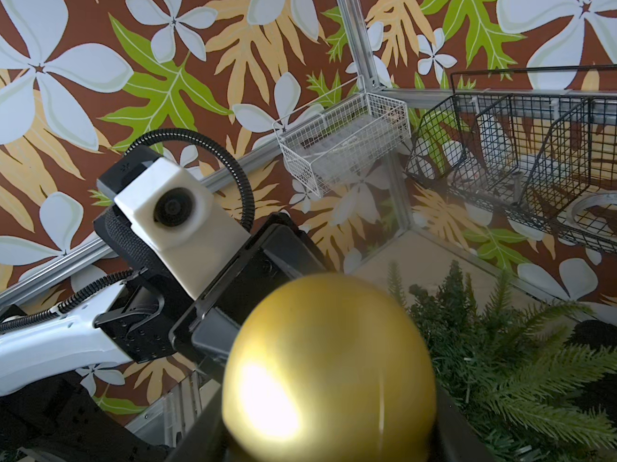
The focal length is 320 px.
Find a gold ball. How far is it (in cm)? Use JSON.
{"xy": [328, 376], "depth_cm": 6.9}
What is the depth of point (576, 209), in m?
0.419
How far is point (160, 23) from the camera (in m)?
0.575
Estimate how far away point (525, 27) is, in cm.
44.7
